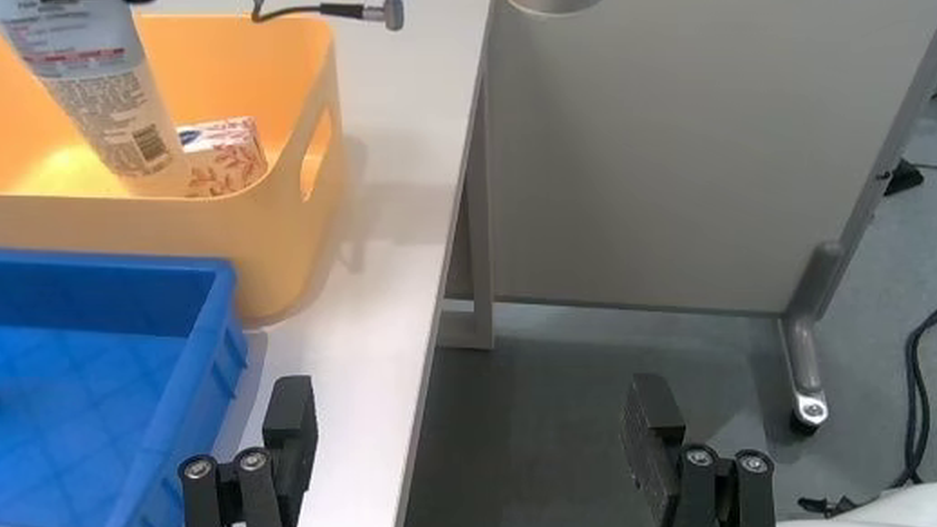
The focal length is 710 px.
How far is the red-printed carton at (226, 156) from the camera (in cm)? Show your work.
True size: about 4.9 cm
Edge pixels: (189, 162), (263, 151)
Apparent size = sqrt((263 - 189)^2 + (162 - 151)^2) = 75 px
Distance = focal length * true size / apparent size = 710 * 4.9 / 75 = 46.4 cm
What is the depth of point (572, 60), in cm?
89.6
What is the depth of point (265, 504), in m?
0.149
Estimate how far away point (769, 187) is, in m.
1.022
